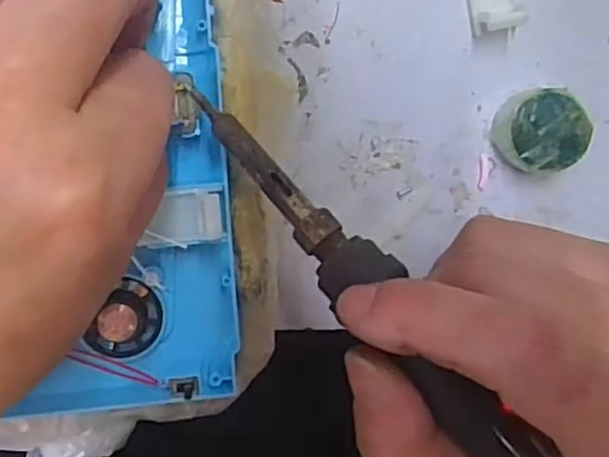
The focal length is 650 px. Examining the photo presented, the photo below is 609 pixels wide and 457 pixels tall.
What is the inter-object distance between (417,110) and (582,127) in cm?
6.3

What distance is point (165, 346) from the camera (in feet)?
0.755

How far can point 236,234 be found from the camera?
22.2 centimetres

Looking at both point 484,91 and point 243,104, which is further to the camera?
point 484,91

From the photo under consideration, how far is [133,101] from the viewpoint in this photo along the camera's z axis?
144mm

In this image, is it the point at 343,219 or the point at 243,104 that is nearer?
the point at 243,104

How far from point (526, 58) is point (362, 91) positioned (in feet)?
0.225

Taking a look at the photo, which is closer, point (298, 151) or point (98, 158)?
point (98, 158)

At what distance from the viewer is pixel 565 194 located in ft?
0.911

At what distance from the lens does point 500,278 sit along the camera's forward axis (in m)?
0.168

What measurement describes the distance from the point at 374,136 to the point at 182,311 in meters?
0.103

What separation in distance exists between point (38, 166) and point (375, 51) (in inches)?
6.55

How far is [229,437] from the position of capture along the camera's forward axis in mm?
365

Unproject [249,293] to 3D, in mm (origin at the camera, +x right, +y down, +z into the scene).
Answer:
(-19, 22, 225)

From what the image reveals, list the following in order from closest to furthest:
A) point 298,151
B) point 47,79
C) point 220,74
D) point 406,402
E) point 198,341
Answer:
point 47,79
point 406,402
point 220,74
point 198,341
point 298,151

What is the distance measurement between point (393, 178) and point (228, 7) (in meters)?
0.099

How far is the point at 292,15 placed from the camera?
24.6 cm

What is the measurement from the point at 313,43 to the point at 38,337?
6.27 inches

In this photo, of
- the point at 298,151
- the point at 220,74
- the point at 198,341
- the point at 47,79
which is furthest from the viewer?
the point at 298,151

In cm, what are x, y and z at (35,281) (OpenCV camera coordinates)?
(-5.4, 1.1, 12.8)

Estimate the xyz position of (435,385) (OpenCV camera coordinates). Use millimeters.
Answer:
(33, 39, 171)

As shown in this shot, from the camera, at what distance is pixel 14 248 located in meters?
0.122

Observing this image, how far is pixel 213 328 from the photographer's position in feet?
0.757
